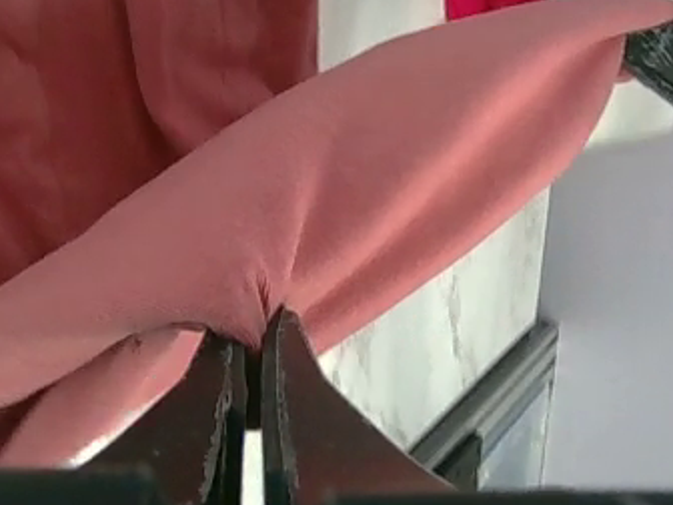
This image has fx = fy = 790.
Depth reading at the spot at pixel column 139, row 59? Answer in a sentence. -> Looking through the camera, the spot at pixel column 139, row 59 is about 29.1 centimeters away.
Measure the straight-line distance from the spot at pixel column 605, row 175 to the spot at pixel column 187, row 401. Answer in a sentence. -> The actual distance between the spot at pixel column 605, row 175 and the spot at pixel column 187, row 401 is close to 76.4 centimeters.
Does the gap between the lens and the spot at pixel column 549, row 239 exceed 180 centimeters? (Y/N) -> N.
